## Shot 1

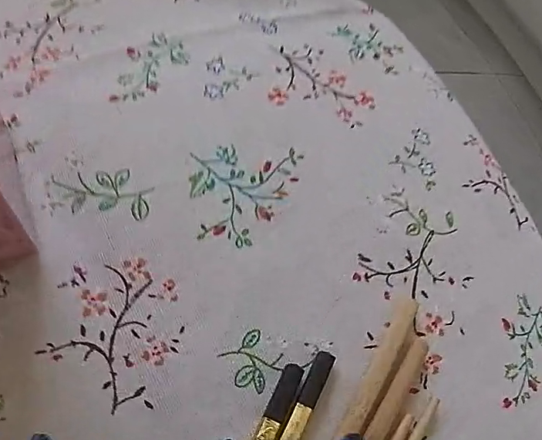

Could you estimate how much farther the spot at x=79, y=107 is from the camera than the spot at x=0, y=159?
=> 58 millimetres
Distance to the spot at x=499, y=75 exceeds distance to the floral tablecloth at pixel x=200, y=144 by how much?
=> 500 millimetres
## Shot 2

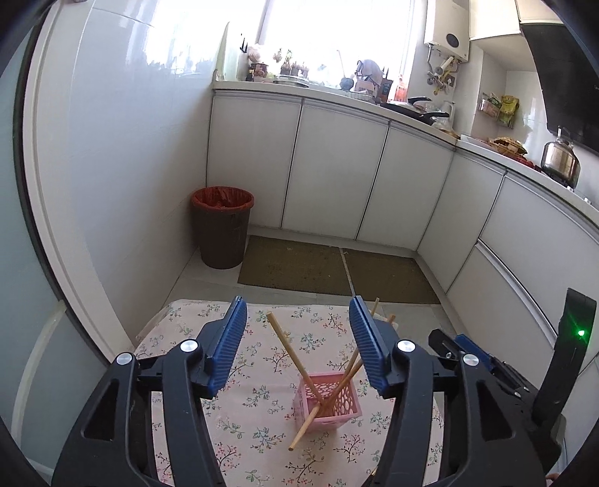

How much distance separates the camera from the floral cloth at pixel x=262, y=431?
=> 271 millimetres
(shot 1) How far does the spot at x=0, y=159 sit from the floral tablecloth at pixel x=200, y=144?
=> 84 millimetres
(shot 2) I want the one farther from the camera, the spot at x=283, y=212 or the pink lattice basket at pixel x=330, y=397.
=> the spot at x=283, y=212
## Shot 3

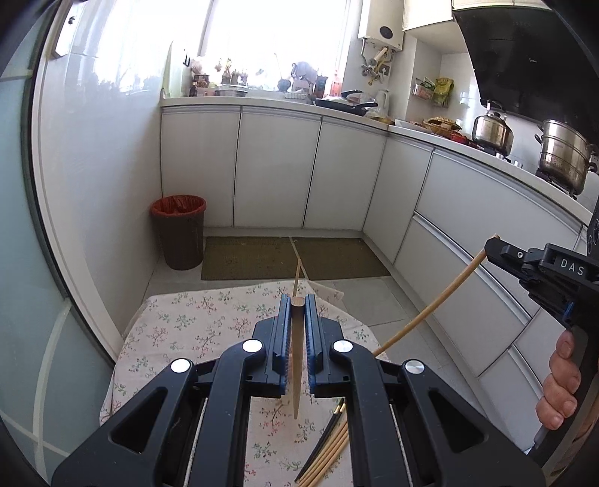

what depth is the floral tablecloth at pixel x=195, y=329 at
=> 459 millimetres
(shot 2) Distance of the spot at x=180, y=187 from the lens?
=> 755 millimetres
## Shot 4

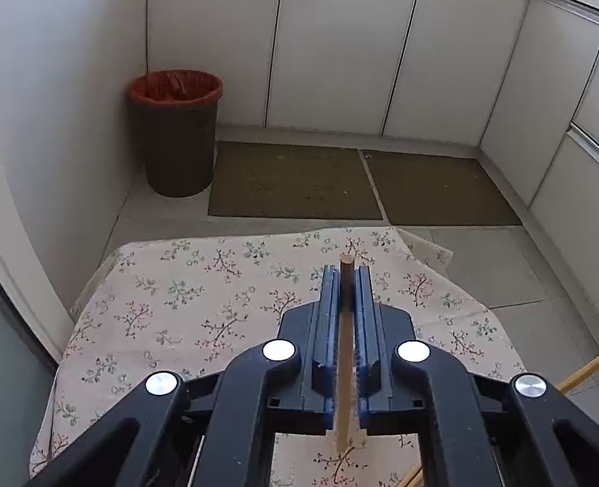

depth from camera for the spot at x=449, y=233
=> 1035 millimetres
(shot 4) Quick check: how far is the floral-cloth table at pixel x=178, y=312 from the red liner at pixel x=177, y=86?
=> 764 millimetres
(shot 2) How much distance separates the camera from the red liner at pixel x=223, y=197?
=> 988 millimetres
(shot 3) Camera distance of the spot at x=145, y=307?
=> 470 millimetres
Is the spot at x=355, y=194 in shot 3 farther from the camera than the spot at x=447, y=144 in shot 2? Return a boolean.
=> true
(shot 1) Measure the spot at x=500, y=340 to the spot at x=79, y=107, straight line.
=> 211 millimetres
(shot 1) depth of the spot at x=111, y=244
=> 172 millimetres
